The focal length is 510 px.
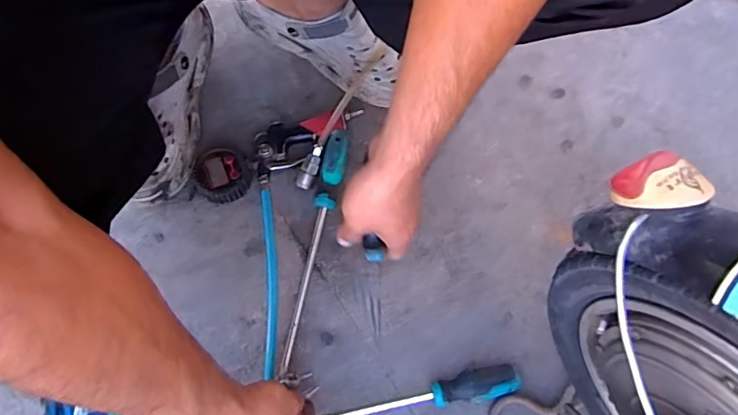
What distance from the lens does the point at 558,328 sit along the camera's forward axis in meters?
0.51

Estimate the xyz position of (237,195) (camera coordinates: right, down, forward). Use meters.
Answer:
(-0.168, -0.015, 0.654)

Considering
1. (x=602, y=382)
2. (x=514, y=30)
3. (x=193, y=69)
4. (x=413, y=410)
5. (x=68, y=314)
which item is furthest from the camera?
(x=193, y=69)

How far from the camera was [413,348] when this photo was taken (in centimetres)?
61.0

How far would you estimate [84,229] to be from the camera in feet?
0.96

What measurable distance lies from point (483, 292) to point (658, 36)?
490 millimetres

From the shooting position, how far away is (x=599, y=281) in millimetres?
399

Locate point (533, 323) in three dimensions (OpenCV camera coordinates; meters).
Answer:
(0.203, 0.143, 0.628)

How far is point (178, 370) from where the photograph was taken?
0.35m

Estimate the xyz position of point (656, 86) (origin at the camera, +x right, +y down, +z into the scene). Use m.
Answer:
(0.412, -0.173, 0.732)

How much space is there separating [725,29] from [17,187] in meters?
0.92

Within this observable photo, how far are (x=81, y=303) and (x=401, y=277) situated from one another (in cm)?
41.9

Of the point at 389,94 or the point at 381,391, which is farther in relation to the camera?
the point at 389,94

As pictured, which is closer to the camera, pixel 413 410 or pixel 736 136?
pixel 413 410

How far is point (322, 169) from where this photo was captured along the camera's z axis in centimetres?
65.0

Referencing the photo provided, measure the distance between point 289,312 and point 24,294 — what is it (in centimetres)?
38.9

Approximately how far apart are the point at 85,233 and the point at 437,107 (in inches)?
9.81

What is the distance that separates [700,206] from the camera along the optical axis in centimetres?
30.8

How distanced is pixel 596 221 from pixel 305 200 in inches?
14.94

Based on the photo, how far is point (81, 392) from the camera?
295 millimetres

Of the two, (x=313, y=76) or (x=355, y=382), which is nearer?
(x=355, y=382)

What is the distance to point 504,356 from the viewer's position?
1.996ft

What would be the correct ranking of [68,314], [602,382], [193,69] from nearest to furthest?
[68,314]
[602,382]
[193,69]
